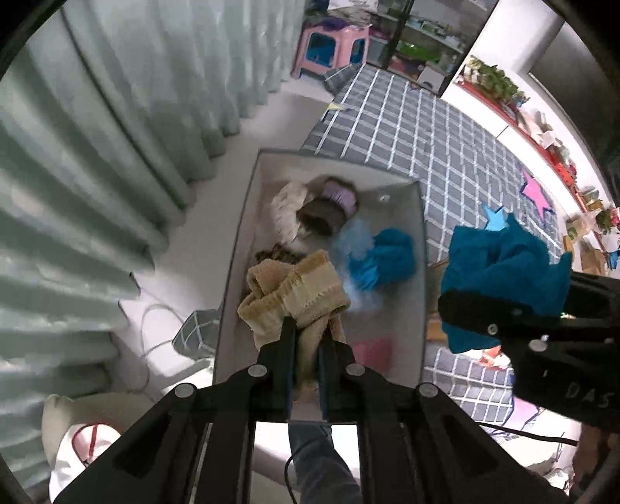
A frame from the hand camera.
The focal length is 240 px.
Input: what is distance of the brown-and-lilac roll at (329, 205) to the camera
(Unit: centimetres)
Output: 27.9
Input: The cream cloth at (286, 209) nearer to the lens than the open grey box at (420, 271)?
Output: No
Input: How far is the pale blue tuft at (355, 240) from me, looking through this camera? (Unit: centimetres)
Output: 30.0
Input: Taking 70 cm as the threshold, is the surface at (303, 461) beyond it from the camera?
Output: No
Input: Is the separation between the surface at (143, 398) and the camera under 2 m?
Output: Yes
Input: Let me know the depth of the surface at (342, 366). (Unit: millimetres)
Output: 83
